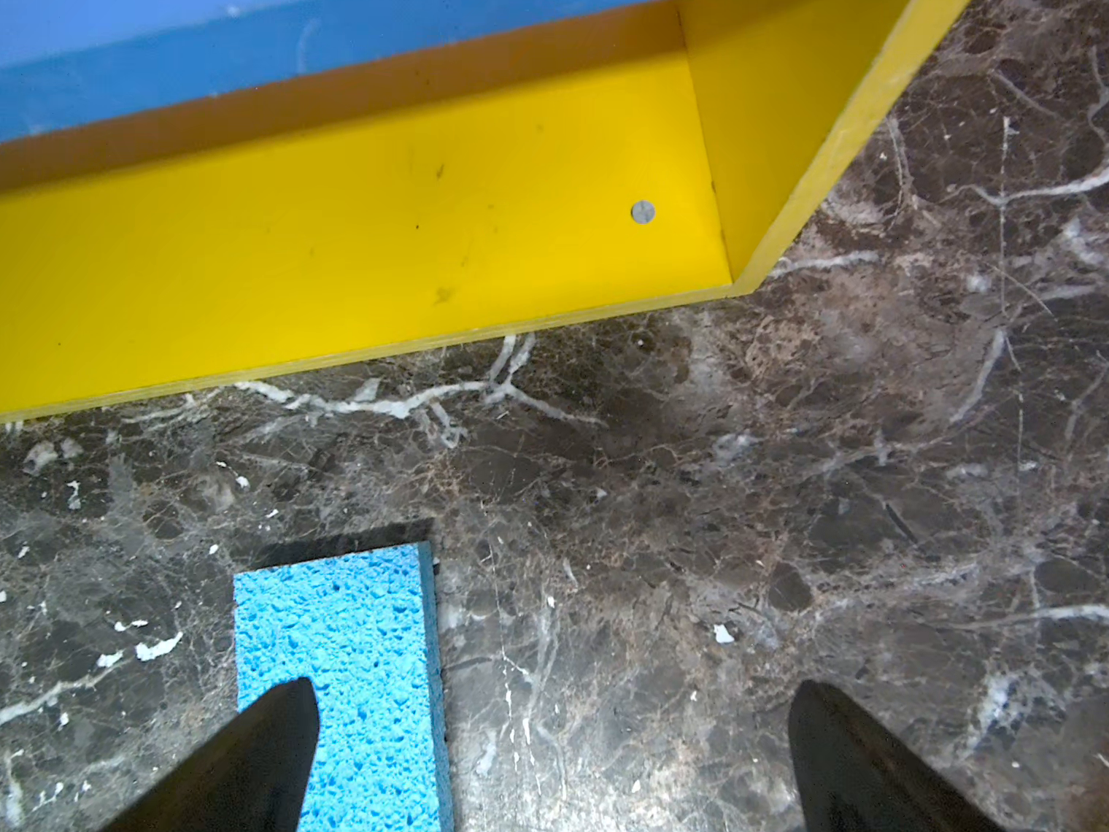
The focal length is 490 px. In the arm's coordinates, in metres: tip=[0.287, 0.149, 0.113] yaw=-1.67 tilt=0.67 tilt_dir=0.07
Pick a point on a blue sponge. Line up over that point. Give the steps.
Blue sponge: at (333, 619)
Where the gripper would land: (578, 619)
Offset right in the image ~ -0.094 m
Offset up in the image ~ 0.001 m
Image right, in the arm's axes = (cos(yaw), sin(yaw)) = (cos(-1.67), sin(-1.67)) = (-0.099, -0.995)
Image up, in the arm's axes = (-sin(yaw), cos(yaw)) = (0.995, -0.099)
Move = offset right * image right + offset up * image up = -0.094 * (-0.099, -0.995) + 0.001 * (0.995, -0.099) = (0.010, 0.093) m
New position = tip + move = (0.287, 0.149) + (0.010, 0.093) = (0.297, 0.242) m
Length of the move = sqrt(0.010**2 + 0.093**2) = 0.094 m
Lined up to begin with (within 0.02 m)? 0.094 >= 0.02, so no
